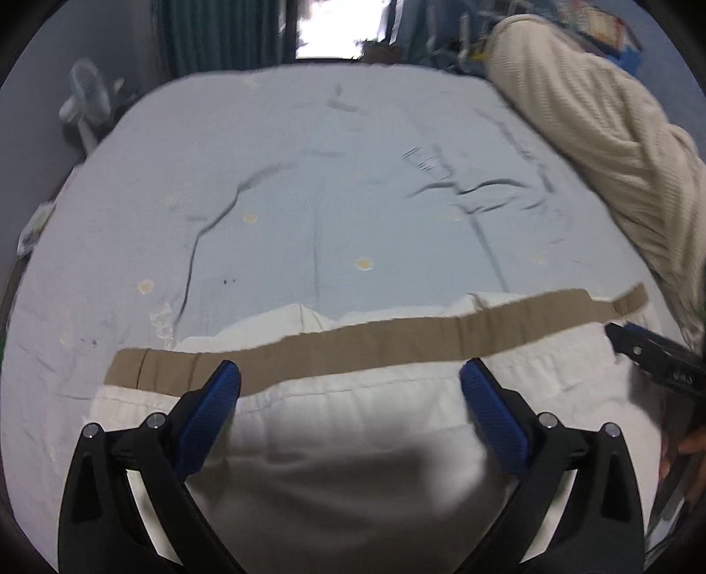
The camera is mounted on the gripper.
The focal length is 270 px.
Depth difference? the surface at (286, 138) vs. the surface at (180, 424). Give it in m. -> 0.242
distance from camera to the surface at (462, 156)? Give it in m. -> 0.332
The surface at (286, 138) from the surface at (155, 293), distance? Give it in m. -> 0.246
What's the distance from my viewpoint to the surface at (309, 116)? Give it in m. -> 0.345
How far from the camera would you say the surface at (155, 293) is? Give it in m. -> 0.180
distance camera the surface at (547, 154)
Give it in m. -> 0.418
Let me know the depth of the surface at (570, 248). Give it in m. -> 0.263
